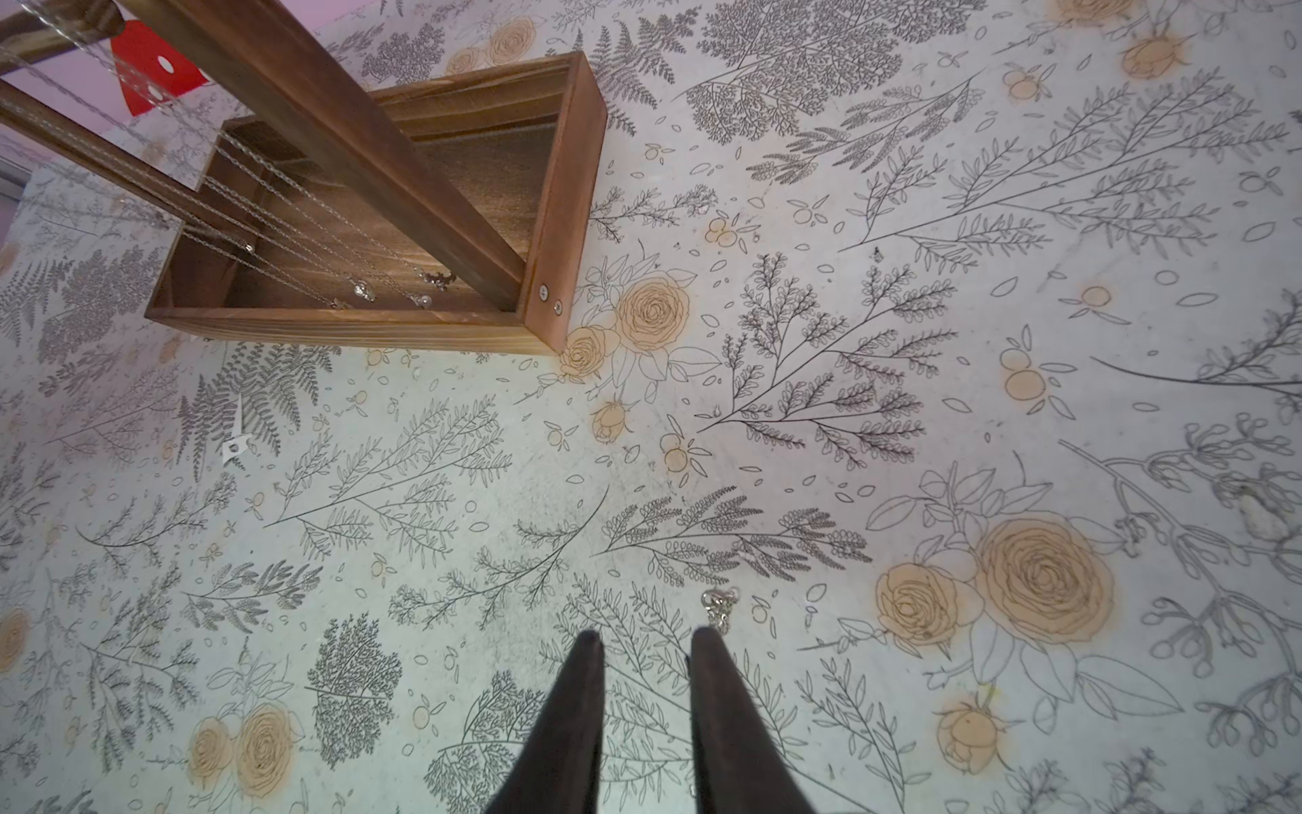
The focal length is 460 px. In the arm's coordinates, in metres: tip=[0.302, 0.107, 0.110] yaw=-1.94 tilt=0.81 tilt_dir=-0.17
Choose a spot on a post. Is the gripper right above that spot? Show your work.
Post: pixel (246, 41)
Spot straight below the gripper: (695, 608)
Error right in the image ≈ -0.098 m
Error up in the image ≈ 0.137 m
Image right, in the arm's axes = (cos(yaw), sin(yaw)) = (cos(-1.94), sin(-1.94)) = (-0.361, -0.933)
Image up, in the arm's axes = (-sin(yaw), cos(yaw)) = (0.933, -0.361)
Move = error right * image right + error up * image up = -0.098 * (-0.361, -0.933) + 0.137 * (0.933, -0.361) = (0.163, 0.042) m
Goal = tip + move = (0.302, 0.107) + (0.163, 0.042) = (0.465, 0.149) m
Distance to move = sqrt(0.163^2 + 0.042^2) = 0.168 m
Lined up (within 0.02 m)? 0.168 >= 0.02, so no
